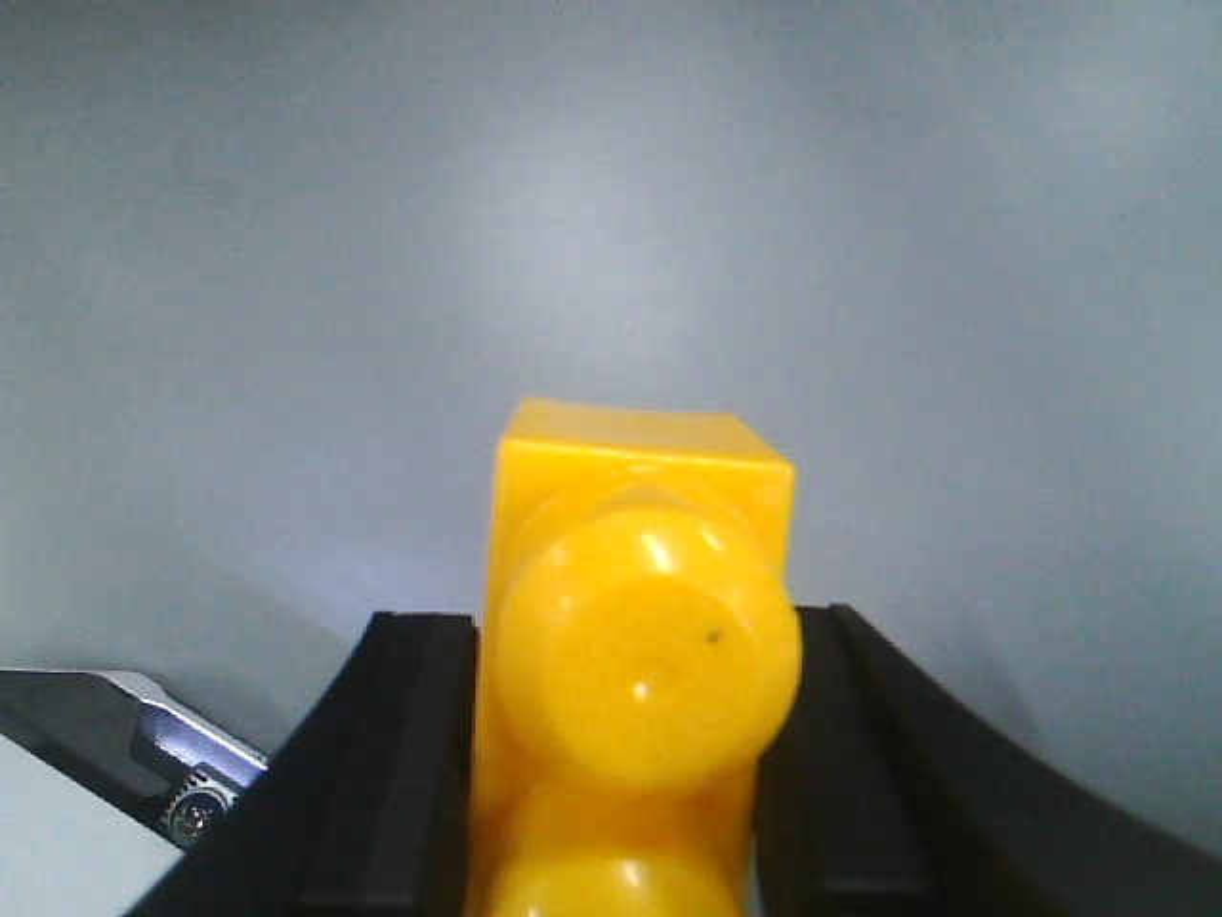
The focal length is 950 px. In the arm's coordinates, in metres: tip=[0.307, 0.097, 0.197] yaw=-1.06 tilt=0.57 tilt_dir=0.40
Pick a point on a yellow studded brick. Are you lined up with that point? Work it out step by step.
Yellow studded brick: pixel (640, 554)
Going straight down, the gripper lands at: (608, 666)
Offset right in the image: about 0.000 m
Offset up in the image: about 0.013 m
Image right, in the arm's axes = (cos(yaw), sin(yaw)) = (cos(-1.06), sin(-1.06)) = (0.489, -0.872)
Image up, in the arm's axes = (-sin(yaw), cos(yaw)) = (0.872, 0.489)
Move = offset right * image right + offset up * image up = 0.000 * (0.489, -0.872) + 0.013 * (0.872, 0.489) = (0.011, 0.006) m
Goal = tip + move = (0.307, 0.097) + (0.011, 0.006) = (0.318, 0.103) m
Distance to move = sqrt(0.011^2 + 0.006^2) = 0.013 m
Lined up (within 0.02 m)? 0.013 < 0.02, so yes
